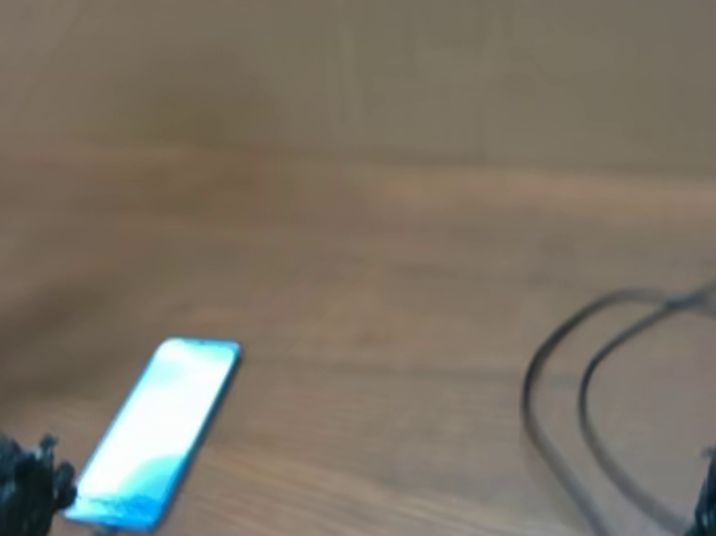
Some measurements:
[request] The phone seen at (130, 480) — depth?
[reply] About 0.48m.
